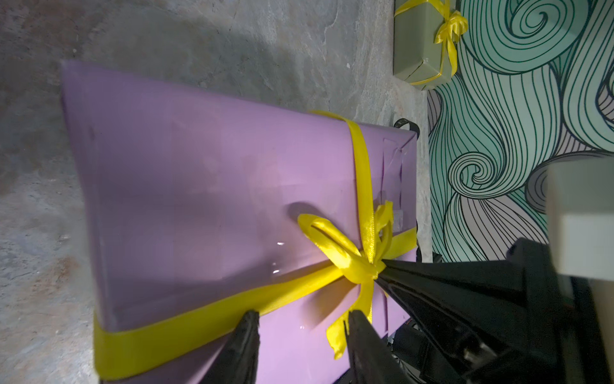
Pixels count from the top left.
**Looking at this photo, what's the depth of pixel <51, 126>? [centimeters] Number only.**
14.5

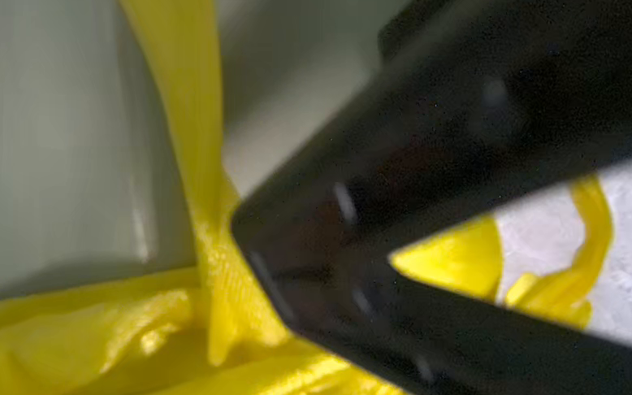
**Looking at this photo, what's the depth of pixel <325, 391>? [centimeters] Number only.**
9.0

